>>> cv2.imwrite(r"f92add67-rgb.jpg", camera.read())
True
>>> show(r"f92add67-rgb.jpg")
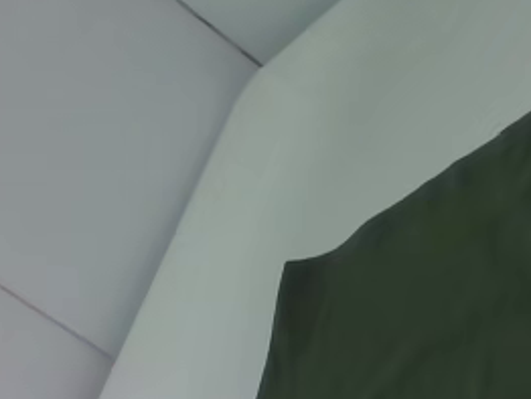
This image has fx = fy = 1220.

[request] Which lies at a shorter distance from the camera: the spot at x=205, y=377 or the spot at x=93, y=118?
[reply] The spot at x=205, y=377
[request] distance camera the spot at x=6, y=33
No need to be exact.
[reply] Approximately 45in
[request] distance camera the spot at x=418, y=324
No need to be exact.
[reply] Approximately 25in
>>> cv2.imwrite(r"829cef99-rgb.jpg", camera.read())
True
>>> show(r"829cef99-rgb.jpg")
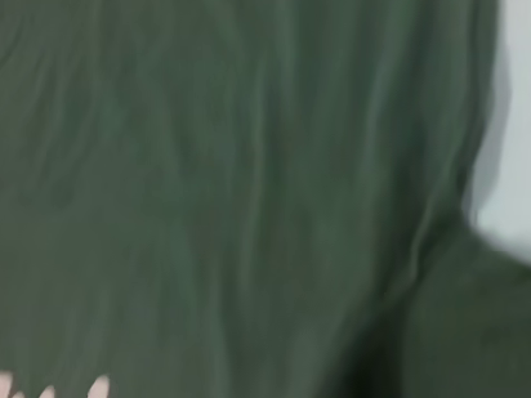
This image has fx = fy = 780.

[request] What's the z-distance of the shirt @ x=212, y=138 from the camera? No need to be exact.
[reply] Approximately 15in
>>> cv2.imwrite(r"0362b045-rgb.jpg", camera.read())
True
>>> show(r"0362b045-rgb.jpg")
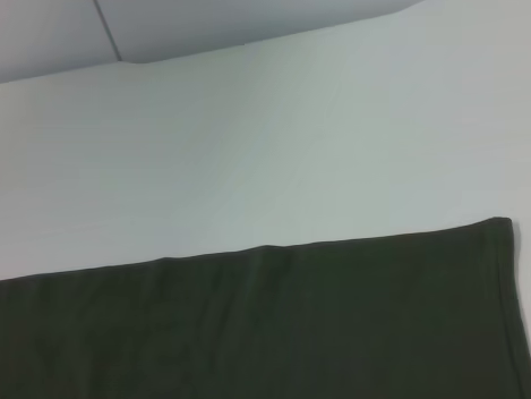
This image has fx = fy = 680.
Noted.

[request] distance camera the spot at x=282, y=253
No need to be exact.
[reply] Approximately 20in
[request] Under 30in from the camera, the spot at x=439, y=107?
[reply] Yes
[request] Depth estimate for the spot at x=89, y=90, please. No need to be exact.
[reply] Approximately 34in
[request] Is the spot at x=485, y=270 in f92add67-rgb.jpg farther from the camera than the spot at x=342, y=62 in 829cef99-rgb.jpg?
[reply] Yes
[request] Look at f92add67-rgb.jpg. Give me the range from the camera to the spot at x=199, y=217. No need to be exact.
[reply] Approximately 44in
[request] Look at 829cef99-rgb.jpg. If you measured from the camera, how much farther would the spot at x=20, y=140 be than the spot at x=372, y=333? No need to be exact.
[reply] Approximately 8in
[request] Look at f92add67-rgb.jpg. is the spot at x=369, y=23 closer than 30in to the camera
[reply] No
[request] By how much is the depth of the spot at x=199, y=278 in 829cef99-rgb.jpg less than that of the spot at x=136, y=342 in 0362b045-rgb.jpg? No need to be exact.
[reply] 5in
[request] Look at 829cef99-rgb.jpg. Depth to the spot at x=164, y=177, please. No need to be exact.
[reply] Approximately 15in
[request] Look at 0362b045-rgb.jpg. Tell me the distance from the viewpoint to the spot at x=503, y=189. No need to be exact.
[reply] Approximately 20in
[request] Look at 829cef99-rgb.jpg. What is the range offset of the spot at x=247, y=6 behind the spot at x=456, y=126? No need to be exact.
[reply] Approximately 4in
